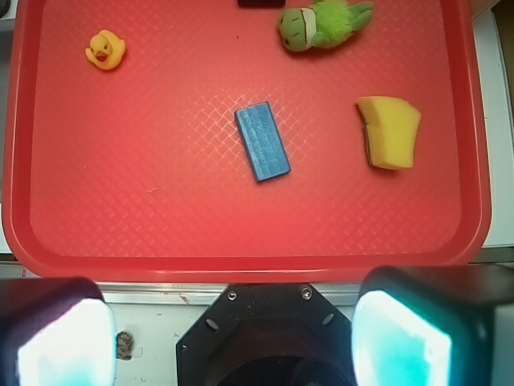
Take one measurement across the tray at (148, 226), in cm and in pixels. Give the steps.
True size: about 40.9 cm
Opposite edges: (8, 112), (481, 108)
Apparent size = sqrt((481 - 8)^2 + (112 - 108)^2) = 473 px
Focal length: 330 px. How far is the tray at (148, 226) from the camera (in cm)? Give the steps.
Distance = focal length * true size / apparent size = 330 * 40.9 / 473 = 28.5 cm
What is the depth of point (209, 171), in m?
0.287
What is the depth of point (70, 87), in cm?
29.7
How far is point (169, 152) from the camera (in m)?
0.289
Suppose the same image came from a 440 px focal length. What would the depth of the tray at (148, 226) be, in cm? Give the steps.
Distance = focal length * true size / apparent size = 440 * 40.9 / 473 = 38.0 cm
